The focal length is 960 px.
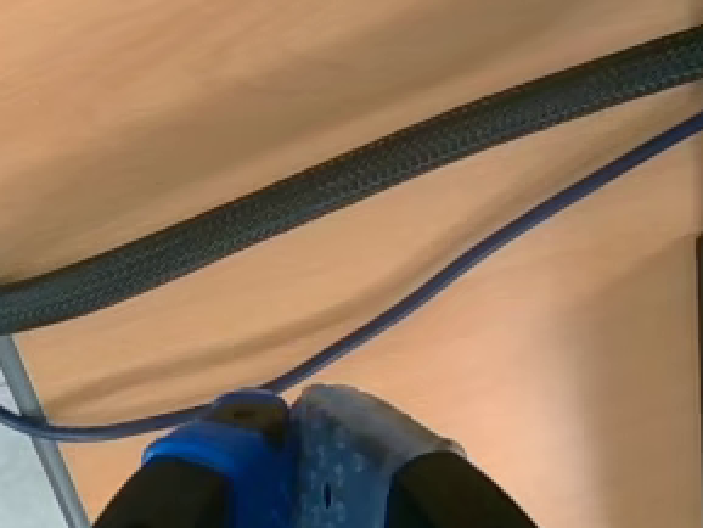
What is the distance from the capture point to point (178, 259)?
27.7cm

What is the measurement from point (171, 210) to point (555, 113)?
115 millimetres

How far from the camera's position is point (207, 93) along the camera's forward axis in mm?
291

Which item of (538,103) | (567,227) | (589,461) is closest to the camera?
(538,103)

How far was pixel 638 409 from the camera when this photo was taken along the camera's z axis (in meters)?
0.365

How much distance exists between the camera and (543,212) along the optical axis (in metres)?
0.325

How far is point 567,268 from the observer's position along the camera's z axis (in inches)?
13.33

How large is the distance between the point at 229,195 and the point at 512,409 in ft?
0.430

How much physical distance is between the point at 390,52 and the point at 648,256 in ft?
0.378

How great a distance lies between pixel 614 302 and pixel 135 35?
0.184m

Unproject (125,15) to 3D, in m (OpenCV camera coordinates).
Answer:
(-0.065, -0.071, 0.278)

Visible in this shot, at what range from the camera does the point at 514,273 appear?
13.19 inches

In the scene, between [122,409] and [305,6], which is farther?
[122,409]

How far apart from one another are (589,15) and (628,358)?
0.120 meters

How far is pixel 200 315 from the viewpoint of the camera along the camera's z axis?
1.029ft

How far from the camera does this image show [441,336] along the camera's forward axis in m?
0.337

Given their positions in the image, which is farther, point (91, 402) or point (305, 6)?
point (91, 402)

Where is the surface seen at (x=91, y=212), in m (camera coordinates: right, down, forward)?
(-0.081, -0.016, 0.294)

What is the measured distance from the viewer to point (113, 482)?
12.85 inches

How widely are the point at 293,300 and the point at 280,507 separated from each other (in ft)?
0.649

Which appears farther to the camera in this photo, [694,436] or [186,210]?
[694,436]

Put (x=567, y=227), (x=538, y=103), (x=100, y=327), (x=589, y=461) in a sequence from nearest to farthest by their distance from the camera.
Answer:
1. (x=538, y=103)
2. (x=100, y=327)
3. (x=567, y=227)
4. (x=589, y=461)

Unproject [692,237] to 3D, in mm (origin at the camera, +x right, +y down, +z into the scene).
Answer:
(112, -7, 344)
